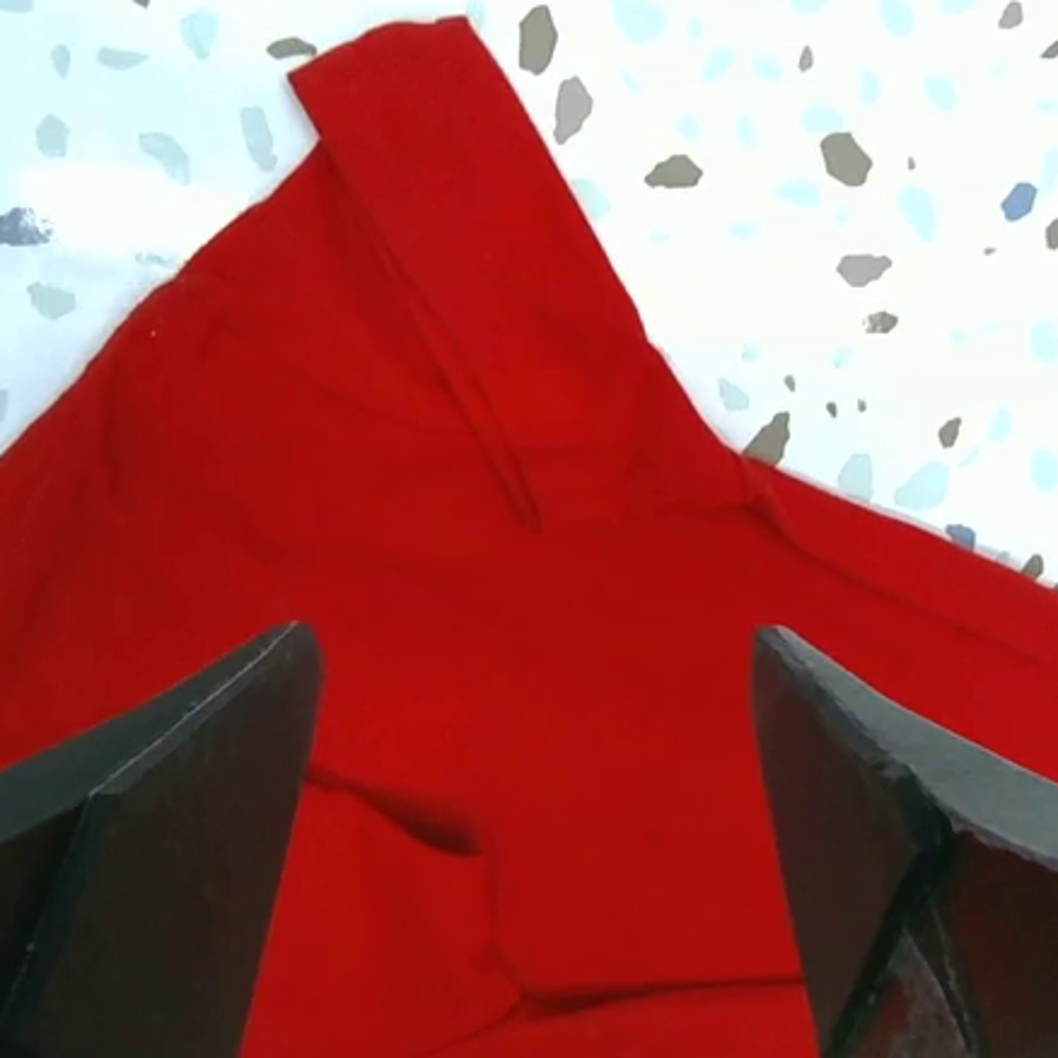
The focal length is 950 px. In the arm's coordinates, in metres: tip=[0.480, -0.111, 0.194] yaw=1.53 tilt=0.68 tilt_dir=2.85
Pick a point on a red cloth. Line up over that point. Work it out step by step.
Red cloth: at (392, 423)
Where the gripper would land: (451, 465)
Gap right in the image ≈ -0.019 m
Gap up in the image ≈ 0.015 m
Image right, in the arm's axes = (cos(yaw), sin(yaw)) = (cos(1.53), sin(1.53)) = (0.041, 0.999)
Image up, in the arm's axes = (-sin(yaw), cos(yaw)) = (-0.999, 0.041)
Move = gap right × image right + gap up × image up = -0.019 × (0.041, 0.999) + 0.015 × (-0.999, 0.041) = (-0.016, -0.018) m
Goal = tip + move = (0.480, -0.111) + (-0.016, -0.018) = (0.464, -0.129) m
Distance to move = √((-0.016)² + (-0.018)²) = 0.024 m
Lined up before moving (within 0.02 m)? 0.024 ≥ 0.02, so no
